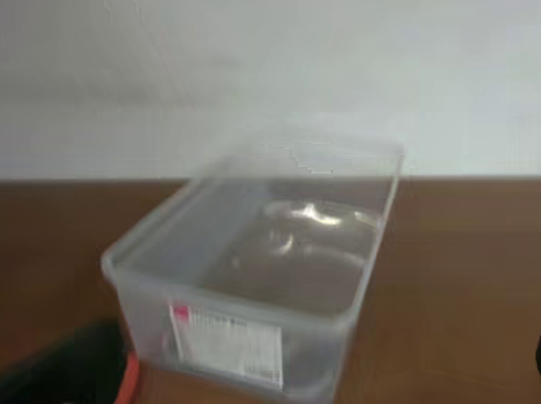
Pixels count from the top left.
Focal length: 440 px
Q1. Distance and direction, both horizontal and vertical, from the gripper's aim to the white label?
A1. In the wrist camera view, aligning the jaws with the white label takes a move of 6.8 cm to the left and 15.5 cm down.

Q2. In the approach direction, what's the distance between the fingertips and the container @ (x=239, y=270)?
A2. Projected onto the approach axis, the distance from the fingertips to the container comes to 29.8 cm.

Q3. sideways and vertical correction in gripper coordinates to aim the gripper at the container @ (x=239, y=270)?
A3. In the gripper's frame, pointing the fingers straight at the container @ (x=239, y=270) calls for a shift of 9.9 cm to the left and 21.0 cm down.

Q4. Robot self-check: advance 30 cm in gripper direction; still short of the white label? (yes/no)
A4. no

